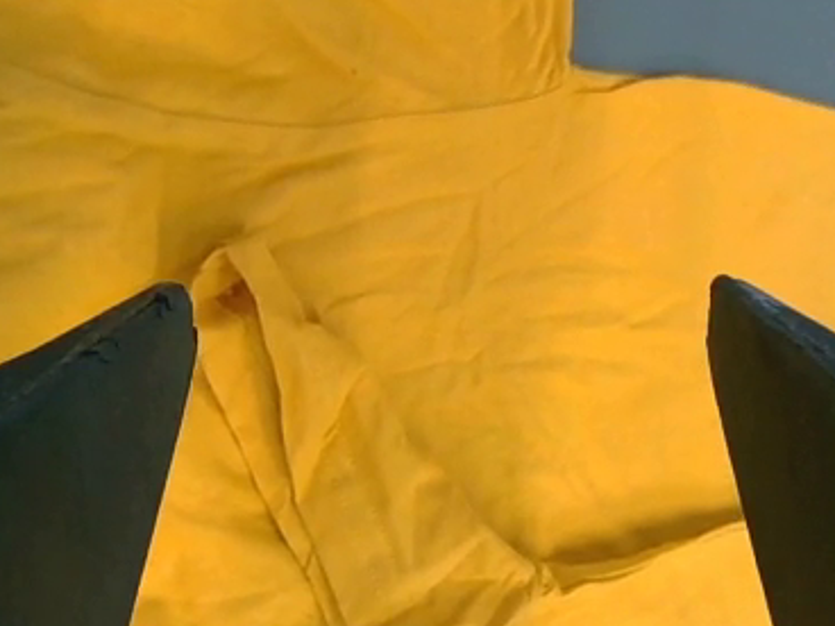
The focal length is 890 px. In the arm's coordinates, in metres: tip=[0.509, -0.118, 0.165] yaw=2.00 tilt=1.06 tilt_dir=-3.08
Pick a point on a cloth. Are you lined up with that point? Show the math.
Cloth: at (271, 80)
Where the gripper would land if lowered vertically: (228, 287)
Error right in the image: about 0.015 m
Error up in the image: about 0.062 m
Image right, in the arm's axes = (cos(yaw), sin(yaw)) = (cos(2.00), sin(2.00)) = (-0.416, 0.909)
Image up, in the arm's axes = (-sin(yaw), cos(yaw)) = (-0.909, -0.416)
Move = error right * image right + error up * image up = 0.015 * (-0.416, 0.909) + 0.062 * (-0.909, -0.416) = (-0.063, -0.012) m
Target = tip + move = (0.509, -0.118) + (-0.063, -0.012) = (0.446, -0.130) m
Distance to move = sqrt((-0.063)^2 + (-0.012)^2) = 0.064 m
Lined up (within 0.02 m)? 0.064 >= 0.02, so no
